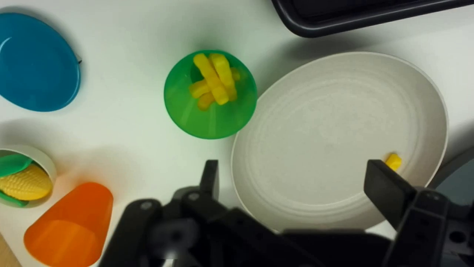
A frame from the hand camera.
1. Is the green cup at (214,123) narrow enough for the jaws at an opening of 30 mm? Answer yes or no.
No
2. hey, in this photo is the round pale plate at (354,109) on the left or right side of the orange cup at (64,236)?
Right
3. To bring the round pale plate at (354,109) to the green cup at (214,123), is the motion to the right or to the left in the image?
Left
4. Seen in the photo, is the blue lid positioned left or right of the round pale plate at (354,109)?
Left
